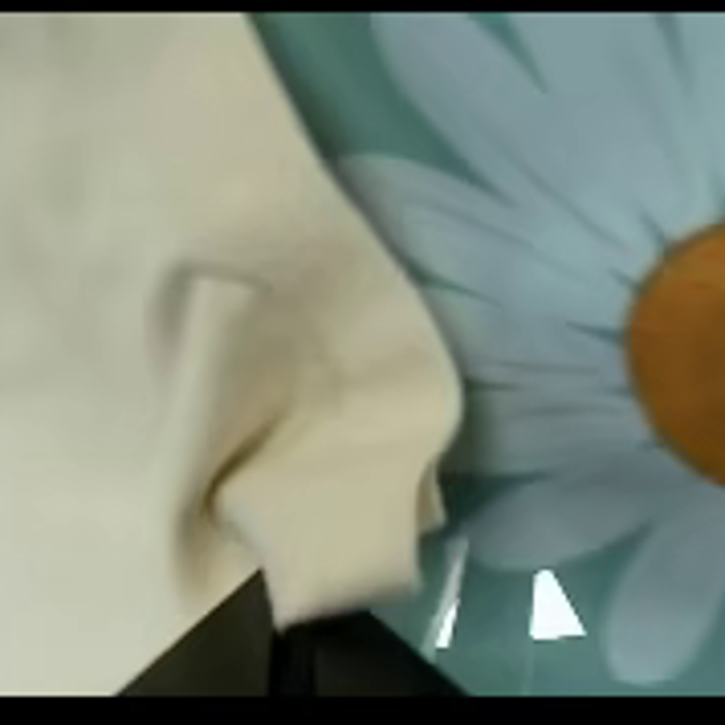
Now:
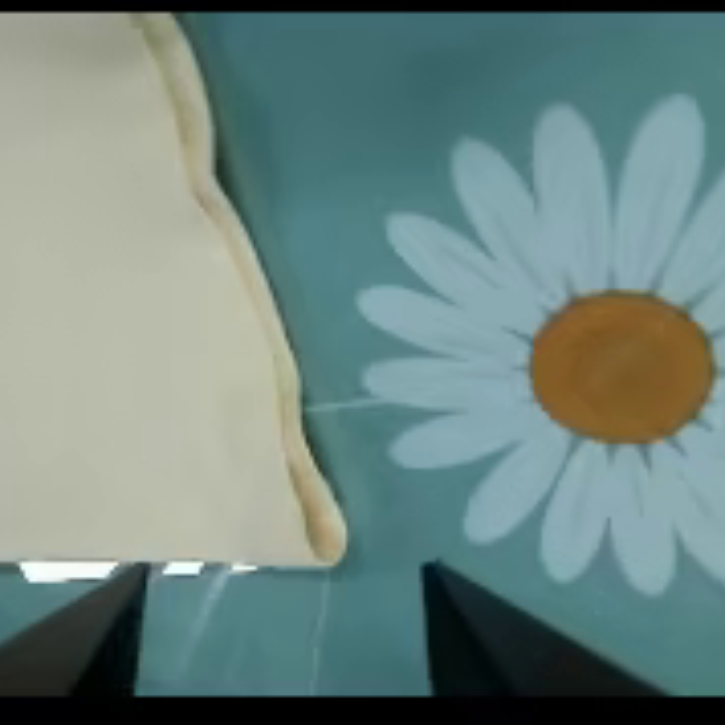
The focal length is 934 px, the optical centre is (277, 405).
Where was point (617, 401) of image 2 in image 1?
out of view
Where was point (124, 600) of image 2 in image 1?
on the gripper
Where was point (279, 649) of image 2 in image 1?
out of view
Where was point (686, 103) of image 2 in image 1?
out of view
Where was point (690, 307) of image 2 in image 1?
out of view
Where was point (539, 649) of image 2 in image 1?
on the gripper
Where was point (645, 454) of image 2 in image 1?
out of view
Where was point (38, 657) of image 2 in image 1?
on the gripper
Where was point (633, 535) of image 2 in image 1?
out of view
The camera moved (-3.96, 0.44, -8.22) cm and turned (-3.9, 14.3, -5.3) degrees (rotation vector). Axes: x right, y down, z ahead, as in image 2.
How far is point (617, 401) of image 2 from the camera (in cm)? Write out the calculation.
In image 1: out of view, so can't triangulate
Depth ≈ 20.7 cm
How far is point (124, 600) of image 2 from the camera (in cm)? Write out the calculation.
In image 1: it moves with the camera, so can't triangulate
Depth ≈ 17.2 cm
